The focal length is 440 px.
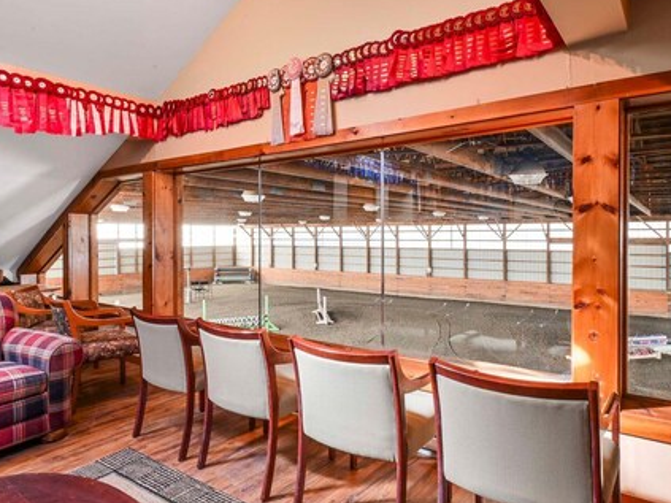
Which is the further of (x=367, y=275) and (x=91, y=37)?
(x=367, y=275)

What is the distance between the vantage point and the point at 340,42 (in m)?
2.92

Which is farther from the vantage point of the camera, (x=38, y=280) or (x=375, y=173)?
(x=38, y=280)

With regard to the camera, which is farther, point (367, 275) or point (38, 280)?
point (367, 275)

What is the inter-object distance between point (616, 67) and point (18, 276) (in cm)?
647

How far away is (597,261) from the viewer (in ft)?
6.81

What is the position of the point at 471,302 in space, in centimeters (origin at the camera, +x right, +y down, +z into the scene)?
(306, 113, 999)

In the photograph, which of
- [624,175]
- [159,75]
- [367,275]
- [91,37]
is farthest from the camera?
[367,275]

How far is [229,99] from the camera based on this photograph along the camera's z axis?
3495 mm

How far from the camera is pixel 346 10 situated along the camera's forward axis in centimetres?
288

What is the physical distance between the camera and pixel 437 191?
5.77 m

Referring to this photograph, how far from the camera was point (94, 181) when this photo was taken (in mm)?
4708

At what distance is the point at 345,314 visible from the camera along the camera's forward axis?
10365 mm

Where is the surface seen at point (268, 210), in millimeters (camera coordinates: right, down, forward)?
(-1113, -697, 7320)

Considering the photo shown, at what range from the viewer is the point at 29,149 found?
3.91m

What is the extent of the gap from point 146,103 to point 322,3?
1.96 m

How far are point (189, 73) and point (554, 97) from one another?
9.99 ft

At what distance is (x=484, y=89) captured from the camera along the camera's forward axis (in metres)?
2.39

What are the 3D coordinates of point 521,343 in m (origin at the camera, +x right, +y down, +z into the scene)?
(3.15, 1.55, 7.58)

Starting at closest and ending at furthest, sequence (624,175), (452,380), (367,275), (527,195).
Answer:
(452,380)
(624,175)
(527,195)
(367,275)

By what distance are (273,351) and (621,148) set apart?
6.29 feet

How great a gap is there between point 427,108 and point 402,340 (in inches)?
232

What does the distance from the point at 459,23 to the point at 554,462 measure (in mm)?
2152
